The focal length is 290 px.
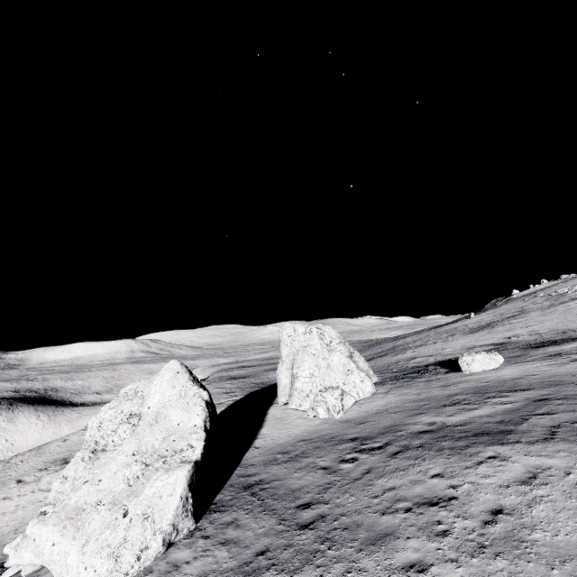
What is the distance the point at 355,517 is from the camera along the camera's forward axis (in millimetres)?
7957

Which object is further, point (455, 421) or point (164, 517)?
point (455, 421)

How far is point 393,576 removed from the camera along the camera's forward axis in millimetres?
5863

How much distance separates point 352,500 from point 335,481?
57.0 inches

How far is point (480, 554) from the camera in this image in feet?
18.9

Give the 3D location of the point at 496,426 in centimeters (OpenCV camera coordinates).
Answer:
(747, 498, 1038)

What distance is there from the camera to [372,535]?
706cm

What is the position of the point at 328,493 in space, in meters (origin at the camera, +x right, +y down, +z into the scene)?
(1.32, 6.77, 9.52)

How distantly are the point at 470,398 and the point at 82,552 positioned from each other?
16.0 m

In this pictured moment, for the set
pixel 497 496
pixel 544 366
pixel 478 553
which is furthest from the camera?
pixel 544 366

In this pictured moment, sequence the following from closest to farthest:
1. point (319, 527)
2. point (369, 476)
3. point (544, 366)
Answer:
point (319, 527) < point (369, 476) < point (544, 366)

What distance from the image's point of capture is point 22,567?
34.7ft

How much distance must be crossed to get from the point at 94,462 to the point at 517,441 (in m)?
14.9

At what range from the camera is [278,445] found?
15383 mm

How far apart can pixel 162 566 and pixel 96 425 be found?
22.5ft

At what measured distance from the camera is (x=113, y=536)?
8508 millimetres

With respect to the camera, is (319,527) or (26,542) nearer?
(319,527)

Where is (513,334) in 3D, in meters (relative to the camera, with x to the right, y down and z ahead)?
(23.80, 4.82, 30.53)

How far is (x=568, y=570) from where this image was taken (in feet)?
16.4

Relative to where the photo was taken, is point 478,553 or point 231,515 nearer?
point 478,553

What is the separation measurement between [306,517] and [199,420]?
5.97 metres

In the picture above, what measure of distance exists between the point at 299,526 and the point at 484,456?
579 cm

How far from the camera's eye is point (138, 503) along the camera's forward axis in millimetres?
9234
